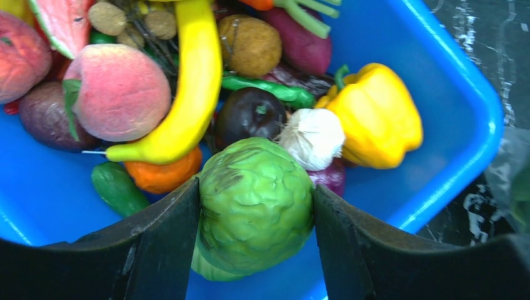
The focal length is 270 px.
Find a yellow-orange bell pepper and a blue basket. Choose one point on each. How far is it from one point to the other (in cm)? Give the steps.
Yellow-orange bell pepper: pixel (369, 99), depth ≈ 20.3 cm
Blue basket: pixel (387, 31), depth ≈ 19.8 cm
Offset across the image ≈ 5.1 cm
Depth offset = 20.3 - 19.8 = 0.5 cm
Distance = √(offset across the image² + depth offset²) = √(5.1² + 0.5²) = 5.1 cm
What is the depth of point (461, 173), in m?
0.181
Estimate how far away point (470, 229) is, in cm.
31.3
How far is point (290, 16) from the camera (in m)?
0.222
